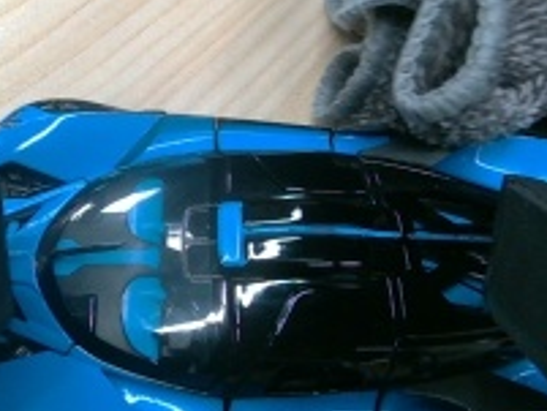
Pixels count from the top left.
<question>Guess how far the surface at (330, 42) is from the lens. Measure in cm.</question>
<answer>17.1 cm.</answer>
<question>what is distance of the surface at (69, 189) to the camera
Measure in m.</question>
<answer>0.107 m.</answer>
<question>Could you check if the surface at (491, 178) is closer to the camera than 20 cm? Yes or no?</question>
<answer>Yes.</answer>
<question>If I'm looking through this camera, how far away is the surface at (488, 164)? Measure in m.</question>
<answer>0.124 m.</answer>
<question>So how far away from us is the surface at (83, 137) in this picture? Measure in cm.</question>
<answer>11.1 cm.</answer>
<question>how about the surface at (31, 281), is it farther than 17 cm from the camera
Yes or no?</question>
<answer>No.</answer>
